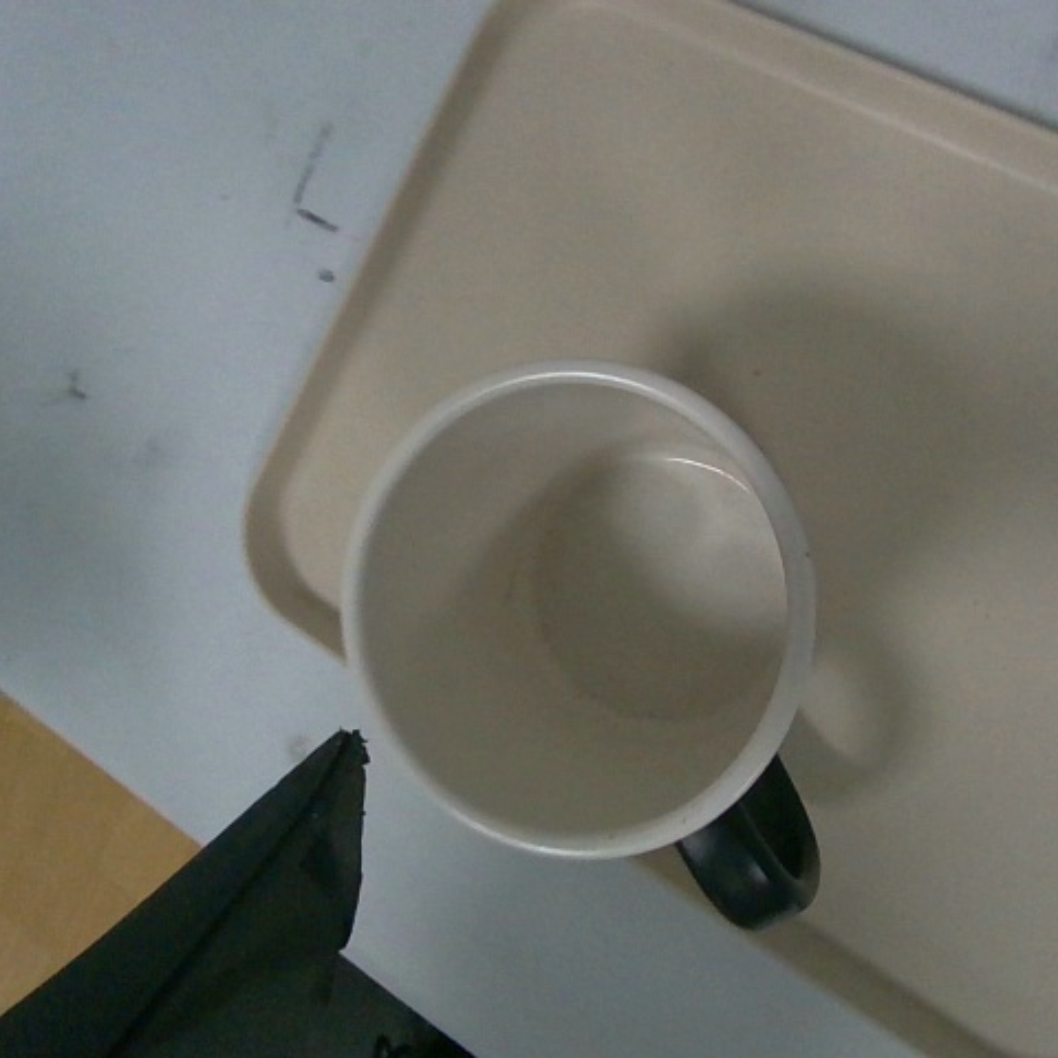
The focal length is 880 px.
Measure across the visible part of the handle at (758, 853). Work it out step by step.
True span ≈ 2.9 cm
Edge pixels: (704, 890), (809, 820)
Span in pixels = √((809 − 704)² + (890 − 820)²) = 126 px
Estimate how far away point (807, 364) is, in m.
0.242
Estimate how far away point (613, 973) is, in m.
0.252
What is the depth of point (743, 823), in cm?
18.6
